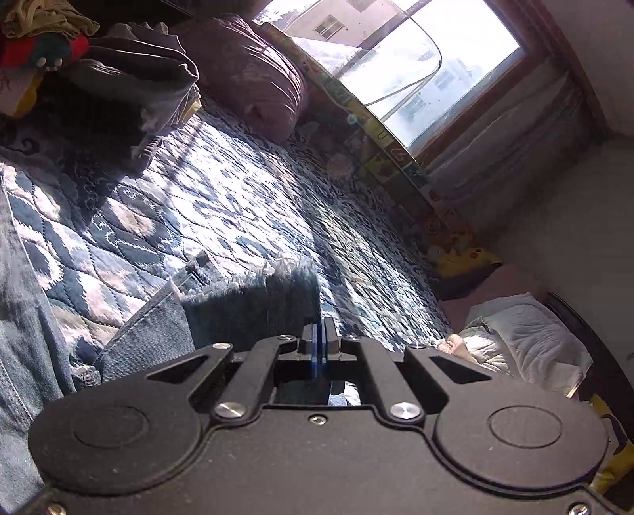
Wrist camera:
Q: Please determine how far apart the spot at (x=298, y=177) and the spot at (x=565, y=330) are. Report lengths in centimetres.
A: 116.7 cm
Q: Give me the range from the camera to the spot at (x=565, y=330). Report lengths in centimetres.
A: 77.6 cm
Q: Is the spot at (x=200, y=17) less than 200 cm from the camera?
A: yep
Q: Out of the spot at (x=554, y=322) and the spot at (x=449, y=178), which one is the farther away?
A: the spot at (x=449, y=178)
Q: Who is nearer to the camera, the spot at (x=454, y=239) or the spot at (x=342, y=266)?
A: the spot at (x=342, y=266)
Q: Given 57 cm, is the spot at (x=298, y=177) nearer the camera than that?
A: nope
